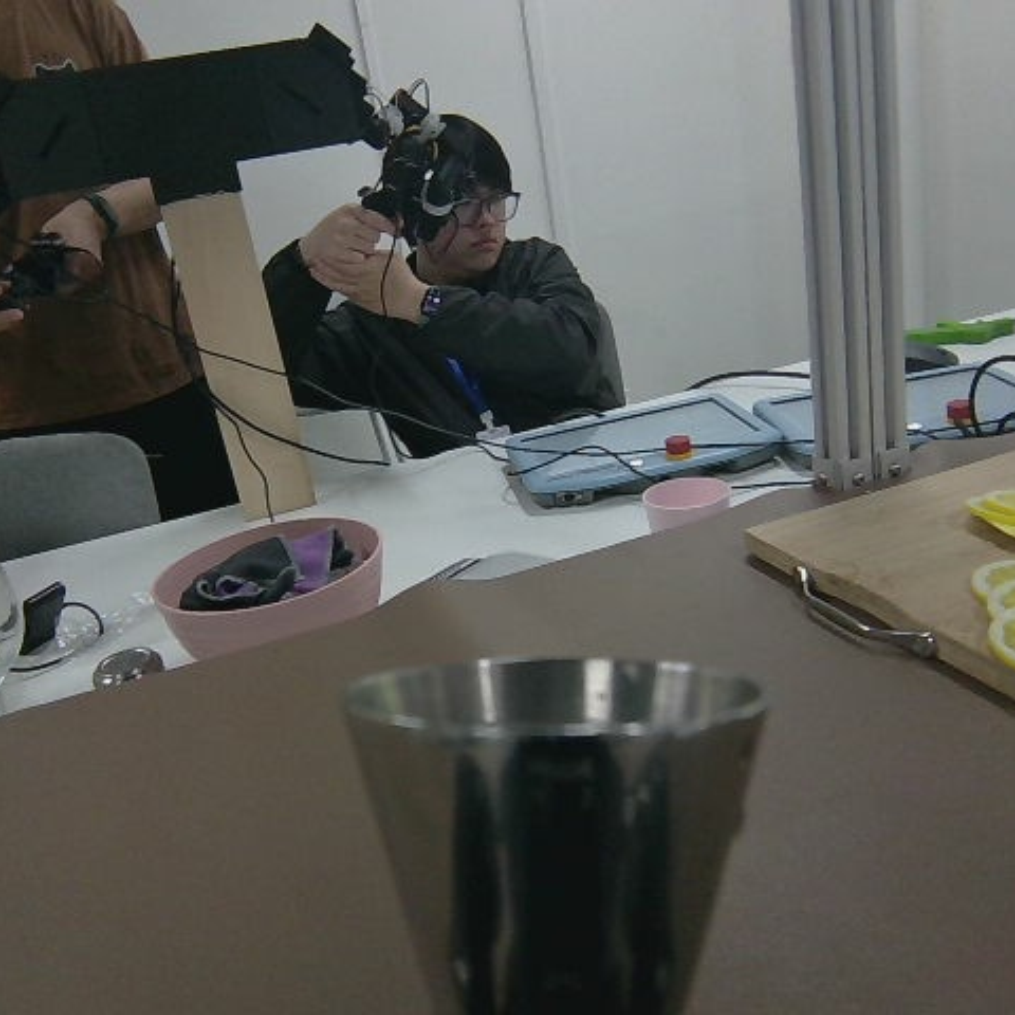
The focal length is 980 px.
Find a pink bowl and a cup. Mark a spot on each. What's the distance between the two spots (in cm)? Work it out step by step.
Pink bowl: pixel (206, 633), depth ≈ 74.9 cm
Cup: pixel (555, 798), depth ≈ 15.8 cm
Offset across the image ≈ 21.6 cm
Depth offset = 74.9 - 15.8 = 59.1 cm
Total distance = √(offset across the image² + depth offset²) = √(21.6² + 59.1²) = 62.9 cm
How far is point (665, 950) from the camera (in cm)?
17.3
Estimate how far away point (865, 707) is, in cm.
48.7
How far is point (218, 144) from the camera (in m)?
1.133
